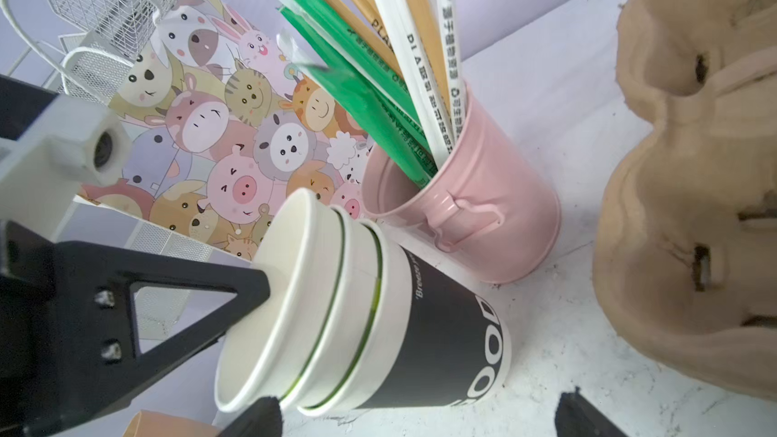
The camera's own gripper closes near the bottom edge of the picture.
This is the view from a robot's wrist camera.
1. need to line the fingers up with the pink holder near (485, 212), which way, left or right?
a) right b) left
a)
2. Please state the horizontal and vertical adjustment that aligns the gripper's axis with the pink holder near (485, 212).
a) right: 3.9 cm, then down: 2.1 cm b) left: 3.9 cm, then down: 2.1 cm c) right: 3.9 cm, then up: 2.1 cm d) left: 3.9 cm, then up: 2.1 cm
c)
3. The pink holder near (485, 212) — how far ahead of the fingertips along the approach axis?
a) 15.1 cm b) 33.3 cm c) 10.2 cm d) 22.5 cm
c)
